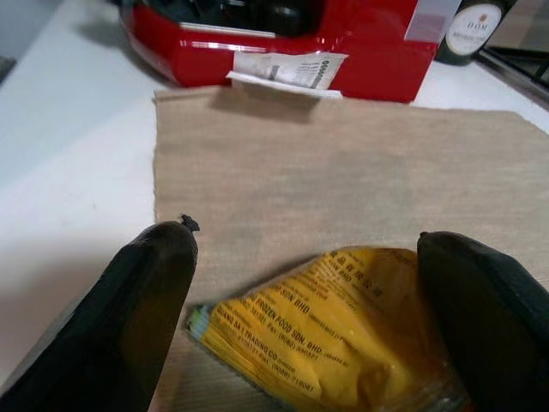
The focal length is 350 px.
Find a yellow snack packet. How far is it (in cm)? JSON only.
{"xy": [343, 343], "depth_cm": 9.2}
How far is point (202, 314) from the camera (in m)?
0.11
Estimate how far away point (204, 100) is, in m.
0.25
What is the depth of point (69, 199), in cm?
16.8
